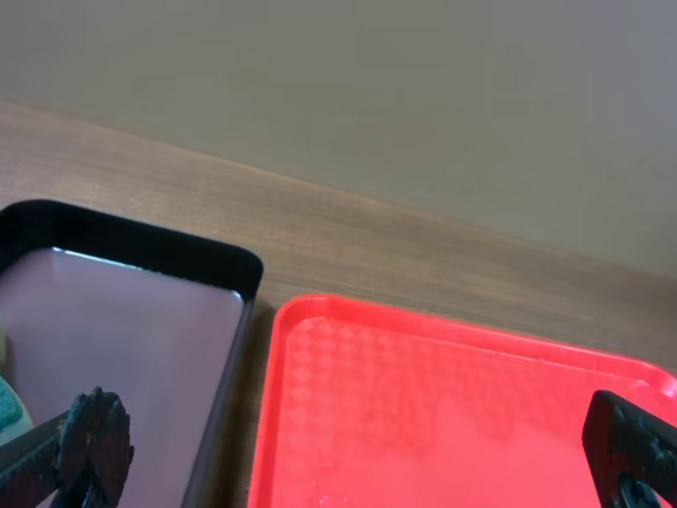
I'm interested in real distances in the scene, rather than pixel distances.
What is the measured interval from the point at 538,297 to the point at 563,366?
12.3cm

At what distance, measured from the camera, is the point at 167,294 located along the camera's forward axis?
358 mm

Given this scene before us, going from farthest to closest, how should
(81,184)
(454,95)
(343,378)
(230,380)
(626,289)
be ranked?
(626,289) > (454,95) > (81,184) > (343,378) > (230,380)

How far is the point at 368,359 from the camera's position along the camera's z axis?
1.171ft

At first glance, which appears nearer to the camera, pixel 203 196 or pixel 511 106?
pixel 203 196

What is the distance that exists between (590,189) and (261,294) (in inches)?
19.25

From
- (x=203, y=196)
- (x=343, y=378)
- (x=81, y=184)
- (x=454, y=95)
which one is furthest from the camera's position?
(x=454, y=95)

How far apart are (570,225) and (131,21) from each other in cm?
61.9

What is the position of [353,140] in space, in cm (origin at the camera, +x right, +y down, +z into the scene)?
(2.0, -14.4, 58.4)

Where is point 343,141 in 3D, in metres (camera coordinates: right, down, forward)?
(0.007, -0.143, 0.585)

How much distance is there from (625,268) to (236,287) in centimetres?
60.4

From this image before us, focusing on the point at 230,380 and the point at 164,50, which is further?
the point at 164,50

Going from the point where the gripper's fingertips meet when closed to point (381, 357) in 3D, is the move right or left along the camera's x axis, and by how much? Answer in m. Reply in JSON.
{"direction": "right", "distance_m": 0.031}

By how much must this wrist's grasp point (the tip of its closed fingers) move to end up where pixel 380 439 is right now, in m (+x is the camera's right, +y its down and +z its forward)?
(0.024, 0.087, 0.203)

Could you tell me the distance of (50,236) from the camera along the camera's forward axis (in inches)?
14.22

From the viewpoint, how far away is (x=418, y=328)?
39.7 centimetres

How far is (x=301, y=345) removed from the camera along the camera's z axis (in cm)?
35.0

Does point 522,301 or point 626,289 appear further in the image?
point 626,289

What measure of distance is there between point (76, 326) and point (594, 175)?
62.3 centimetres

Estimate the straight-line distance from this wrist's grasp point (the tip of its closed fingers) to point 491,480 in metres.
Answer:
0.25

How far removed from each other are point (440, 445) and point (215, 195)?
0.35 meters

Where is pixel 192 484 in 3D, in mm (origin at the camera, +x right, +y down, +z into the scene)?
(-76, 120, 241)

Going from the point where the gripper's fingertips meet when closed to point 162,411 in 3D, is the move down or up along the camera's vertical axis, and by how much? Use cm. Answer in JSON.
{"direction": "down", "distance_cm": 5.9}

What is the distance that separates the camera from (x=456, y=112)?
1.853 ft

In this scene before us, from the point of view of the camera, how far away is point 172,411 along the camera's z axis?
0.28m

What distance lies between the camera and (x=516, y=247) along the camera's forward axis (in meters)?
0.62

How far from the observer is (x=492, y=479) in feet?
0.97
